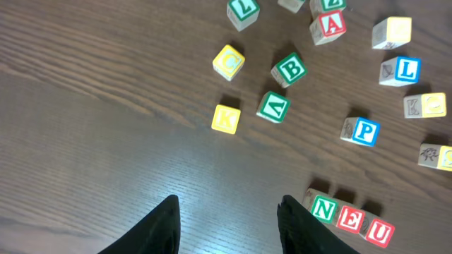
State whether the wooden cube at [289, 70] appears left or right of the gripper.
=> Right
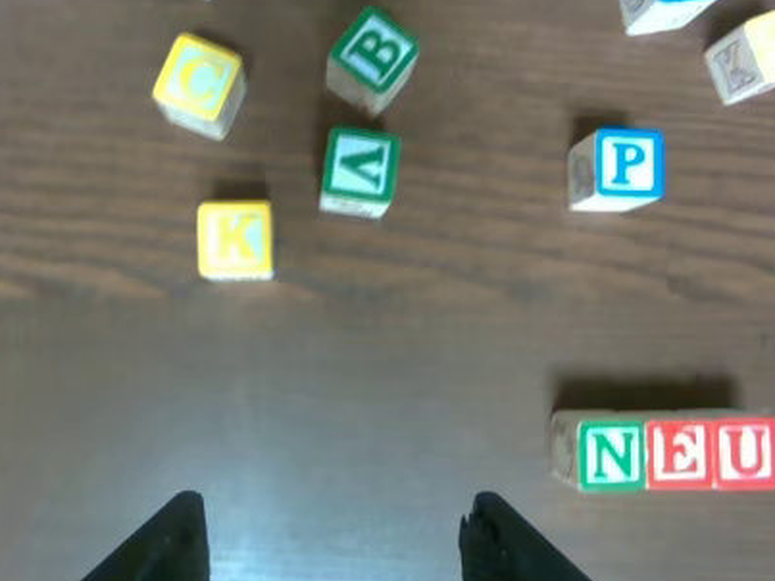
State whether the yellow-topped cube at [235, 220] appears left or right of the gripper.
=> Left
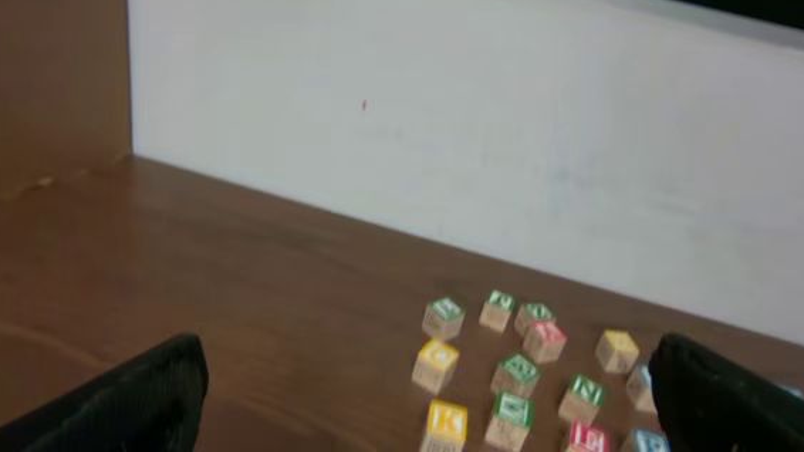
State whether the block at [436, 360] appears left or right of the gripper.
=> Right
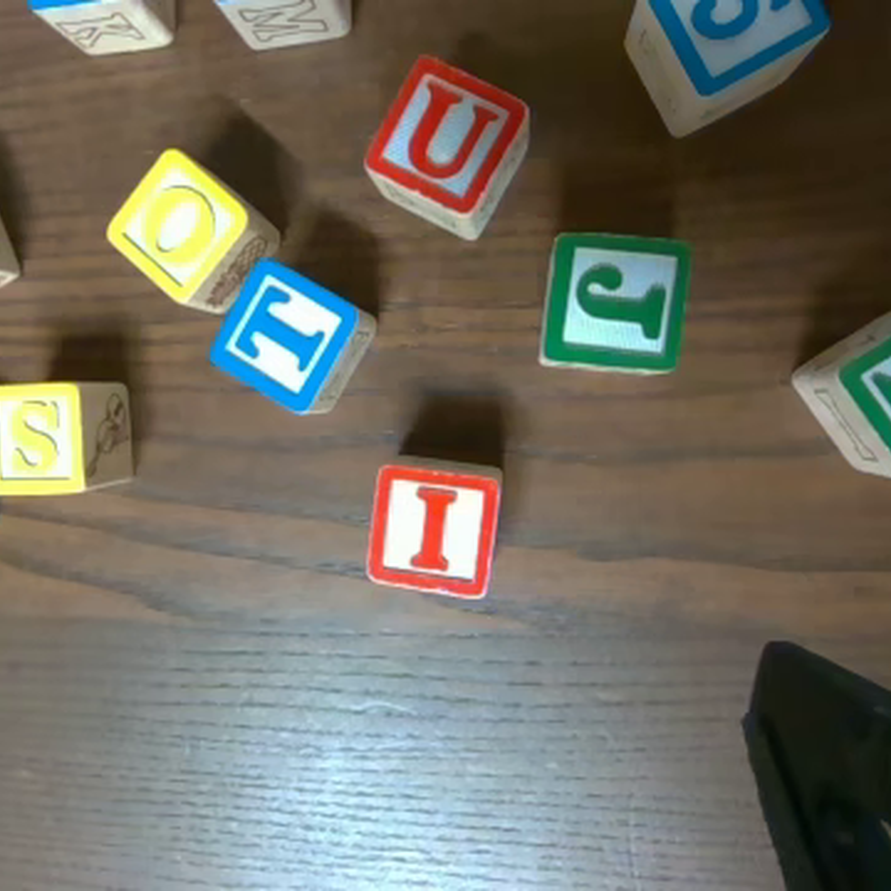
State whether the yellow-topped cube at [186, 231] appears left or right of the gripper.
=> Left
